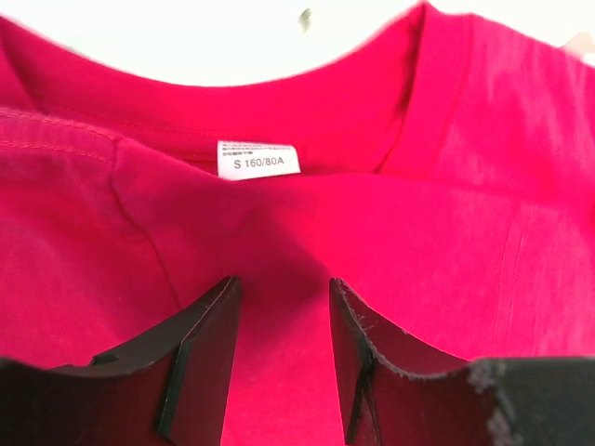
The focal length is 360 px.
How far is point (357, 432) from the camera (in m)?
0.082
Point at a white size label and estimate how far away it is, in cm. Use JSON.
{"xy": [240, 160], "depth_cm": 14.0}
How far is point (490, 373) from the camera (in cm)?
3.3
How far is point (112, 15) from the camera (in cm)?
12.2
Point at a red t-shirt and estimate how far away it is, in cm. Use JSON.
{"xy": [441, 194], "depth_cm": 16.6}
